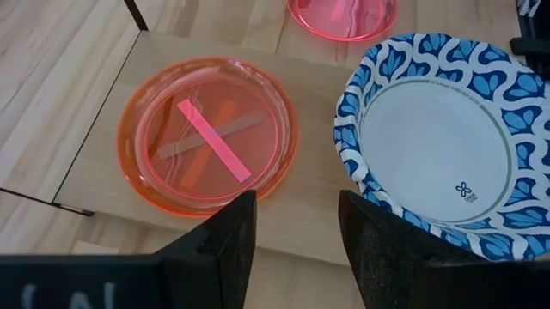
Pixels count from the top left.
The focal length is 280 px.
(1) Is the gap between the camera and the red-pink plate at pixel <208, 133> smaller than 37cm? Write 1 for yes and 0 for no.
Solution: 1
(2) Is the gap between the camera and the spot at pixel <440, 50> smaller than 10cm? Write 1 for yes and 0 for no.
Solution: 0
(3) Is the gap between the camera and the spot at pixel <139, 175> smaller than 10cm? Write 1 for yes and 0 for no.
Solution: 0
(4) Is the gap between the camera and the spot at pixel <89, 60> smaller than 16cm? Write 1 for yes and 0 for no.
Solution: 0
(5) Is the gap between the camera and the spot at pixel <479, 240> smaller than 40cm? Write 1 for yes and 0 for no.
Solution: 1
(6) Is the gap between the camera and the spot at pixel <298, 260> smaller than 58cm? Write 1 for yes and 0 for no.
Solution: 1
